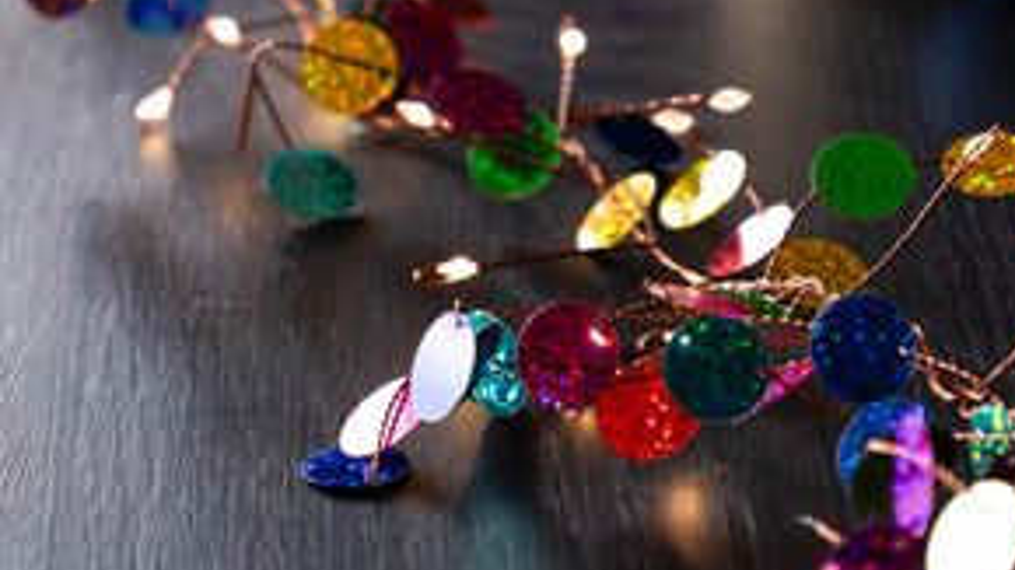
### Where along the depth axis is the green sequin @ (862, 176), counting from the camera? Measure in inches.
22 inches

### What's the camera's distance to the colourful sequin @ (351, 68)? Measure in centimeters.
59 centimeters

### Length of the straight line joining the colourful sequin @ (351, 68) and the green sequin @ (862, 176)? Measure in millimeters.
87 millimeters

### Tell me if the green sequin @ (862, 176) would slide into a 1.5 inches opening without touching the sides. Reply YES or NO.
YES

